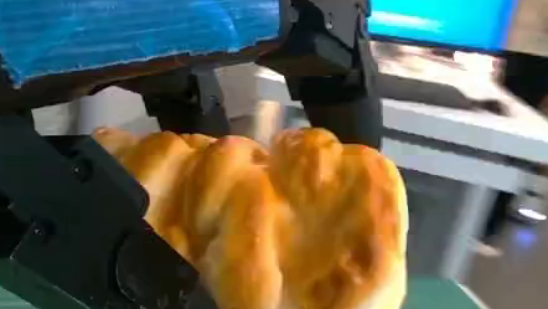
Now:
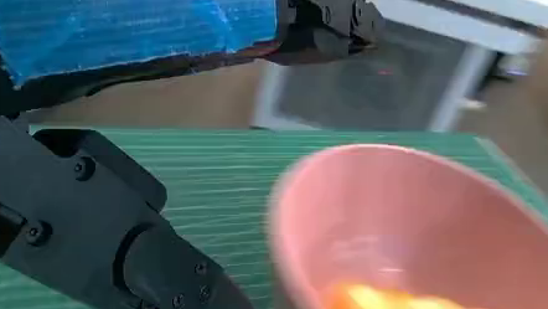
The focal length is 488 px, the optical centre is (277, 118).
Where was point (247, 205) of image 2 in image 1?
out of view
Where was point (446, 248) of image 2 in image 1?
out of view
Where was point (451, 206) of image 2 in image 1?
out of view
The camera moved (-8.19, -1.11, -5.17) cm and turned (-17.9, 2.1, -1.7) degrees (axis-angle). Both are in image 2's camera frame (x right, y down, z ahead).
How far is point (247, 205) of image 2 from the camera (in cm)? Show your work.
In image 1: out of view, so can't triangulate
Depth ~ 40.4 cm
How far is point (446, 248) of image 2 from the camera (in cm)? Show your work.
In image 1: out of view, so can't triangulate
Depth ~ 36.0 cm
